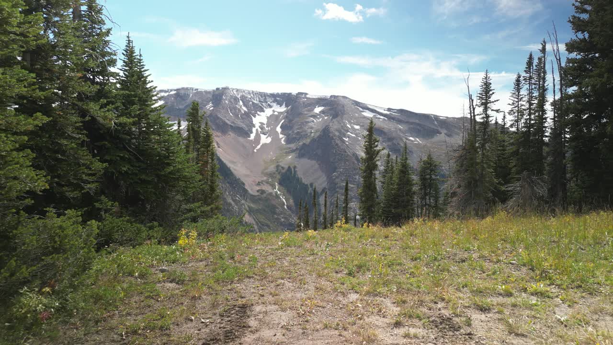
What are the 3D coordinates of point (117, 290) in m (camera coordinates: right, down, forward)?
(-4.47, 2.78, 6.27)

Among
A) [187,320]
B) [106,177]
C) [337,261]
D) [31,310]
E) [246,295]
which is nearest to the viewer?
[31,310]

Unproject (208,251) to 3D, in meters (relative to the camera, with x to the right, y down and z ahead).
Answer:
(-3.75, 3.00, 10.12)

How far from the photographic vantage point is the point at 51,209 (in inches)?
249

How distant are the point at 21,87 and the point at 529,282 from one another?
41.3ft

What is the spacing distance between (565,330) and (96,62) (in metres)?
16.4

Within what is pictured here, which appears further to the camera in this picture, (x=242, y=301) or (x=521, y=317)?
(x=242, y=301)

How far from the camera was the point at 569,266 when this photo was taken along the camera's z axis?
6.13 metres

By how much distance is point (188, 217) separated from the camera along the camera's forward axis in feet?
60.1

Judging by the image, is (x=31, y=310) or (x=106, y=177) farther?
(x=106, y=177)

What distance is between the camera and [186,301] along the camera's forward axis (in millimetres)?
6145

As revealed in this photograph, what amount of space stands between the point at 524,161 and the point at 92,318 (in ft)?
136

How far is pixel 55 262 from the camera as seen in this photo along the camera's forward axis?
16.5 feet

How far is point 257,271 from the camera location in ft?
26.4

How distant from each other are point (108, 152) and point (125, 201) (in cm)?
316

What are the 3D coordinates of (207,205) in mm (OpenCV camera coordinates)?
(-13358, 4431, 35875)

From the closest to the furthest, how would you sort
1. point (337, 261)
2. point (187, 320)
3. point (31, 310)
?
point (31, 310)
point (187, 320)
point (337, 261)

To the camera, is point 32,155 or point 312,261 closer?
point 32,155

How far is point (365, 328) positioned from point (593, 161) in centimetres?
2412

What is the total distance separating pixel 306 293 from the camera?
258 inches

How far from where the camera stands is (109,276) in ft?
23.5

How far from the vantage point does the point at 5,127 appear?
5828 mm

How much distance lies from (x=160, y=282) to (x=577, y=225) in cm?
1303
